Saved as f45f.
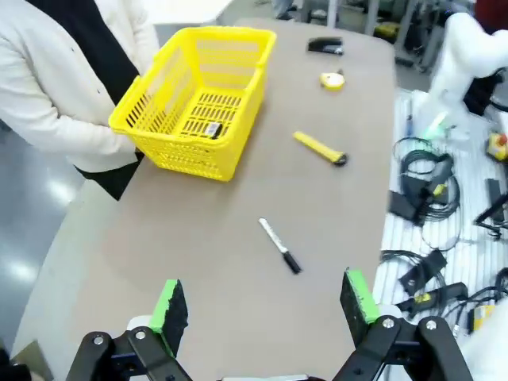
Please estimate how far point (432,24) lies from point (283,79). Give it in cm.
202.3
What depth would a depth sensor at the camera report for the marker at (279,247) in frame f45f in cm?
55.8
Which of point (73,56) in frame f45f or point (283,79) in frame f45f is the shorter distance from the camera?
point (73,56) in frame f45f
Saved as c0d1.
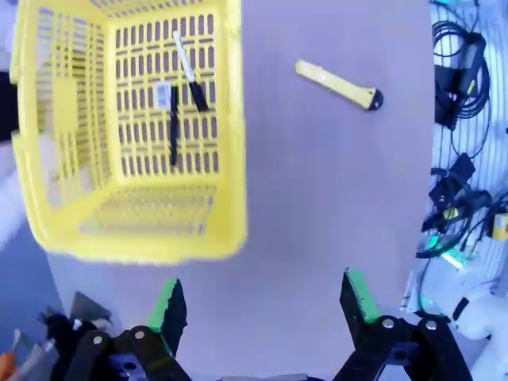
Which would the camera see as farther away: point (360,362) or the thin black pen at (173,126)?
thin black pen at (173,126)
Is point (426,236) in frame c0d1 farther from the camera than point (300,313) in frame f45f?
yes
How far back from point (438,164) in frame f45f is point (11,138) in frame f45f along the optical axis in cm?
141.8
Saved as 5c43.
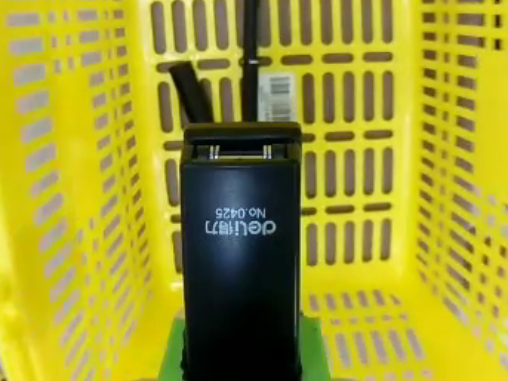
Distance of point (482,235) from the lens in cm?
28.4
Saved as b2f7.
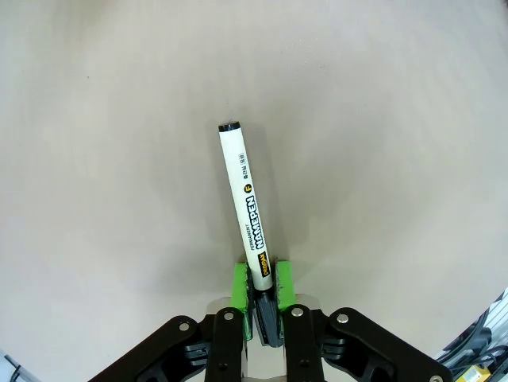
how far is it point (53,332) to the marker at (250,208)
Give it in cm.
23.0
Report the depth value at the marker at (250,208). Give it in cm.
13.4
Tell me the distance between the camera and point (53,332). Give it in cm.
19.9
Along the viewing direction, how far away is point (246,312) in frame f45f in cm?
50.7
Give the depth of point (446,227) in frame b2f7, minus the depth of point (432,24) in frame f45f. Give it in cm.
-161.3
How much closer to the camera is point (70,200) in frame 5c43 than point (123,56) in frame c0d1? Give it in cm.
14.2
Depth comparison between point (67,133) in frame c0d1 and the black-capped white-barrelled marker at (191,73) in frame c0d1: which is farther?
black-capped white-barrelled marker at (191,73) in frame c0d1
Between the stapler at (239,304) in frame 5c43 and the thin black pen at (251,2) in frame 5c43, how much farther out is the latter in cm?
20.6
